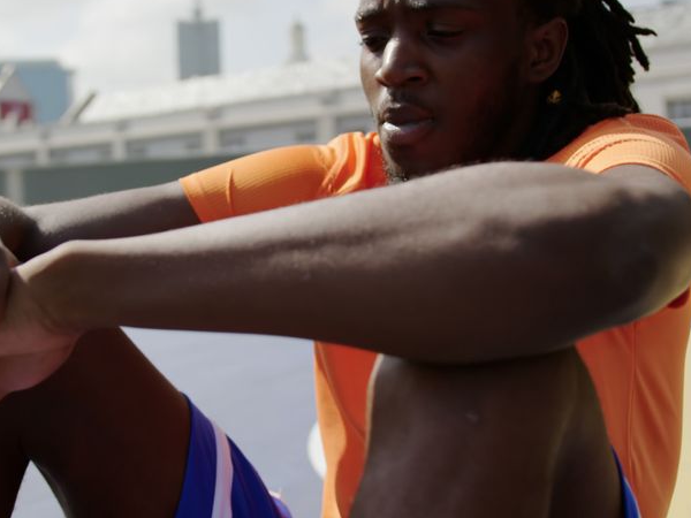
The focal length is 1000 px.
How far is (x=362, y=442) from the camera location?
4.88ft

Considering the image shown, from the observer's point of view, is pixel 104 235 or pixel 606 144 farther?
pixel 104 235

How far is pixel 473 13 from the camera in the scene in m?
1.50

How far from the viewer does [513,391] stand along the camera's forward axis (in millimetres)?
999

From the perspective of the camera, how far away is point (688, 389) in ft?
14.7

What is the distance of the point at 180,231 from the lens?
108 cm

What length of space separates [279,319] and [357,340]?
0.08m

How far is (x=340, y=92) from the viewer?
114 ft

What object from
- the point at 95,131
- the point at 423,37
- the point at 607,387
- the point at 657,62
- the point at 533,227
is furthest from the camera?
the point at 95,131

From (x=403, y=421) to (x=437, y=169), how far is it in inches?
23.9

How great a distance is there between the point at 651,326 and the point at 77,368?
79 cm

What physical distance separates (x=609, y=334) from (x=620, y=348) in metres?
0.03

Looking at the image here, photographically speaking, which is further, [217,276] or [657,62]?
[657,62]

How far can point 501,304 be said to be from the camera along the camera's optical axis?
961 millimetres

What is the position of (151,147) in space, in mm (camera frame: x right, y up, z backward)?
(-8104, 4643, -41318)

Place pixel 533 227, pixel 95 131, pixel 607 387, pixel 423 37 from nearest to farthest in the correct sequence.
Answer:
1. pixel 533 227
2. pixel 607 387
3. pixel 423 37
4. pixel 95 131

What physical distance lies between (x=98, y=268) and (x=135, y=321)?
0.07 m

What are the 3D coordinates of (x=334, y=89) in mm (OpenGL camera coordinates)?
(-387, 5950, -34961)

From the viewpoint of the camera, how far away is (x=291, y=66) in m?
44.8

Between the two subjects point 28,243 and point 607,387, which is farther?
point 28,243

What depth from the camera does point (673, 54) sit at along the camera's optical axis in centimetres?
2743

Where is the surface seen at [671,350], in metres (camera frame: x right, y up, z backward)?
(0.43, -0.12, -1.35)

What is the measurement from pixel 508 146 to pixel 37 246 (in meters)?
0.80
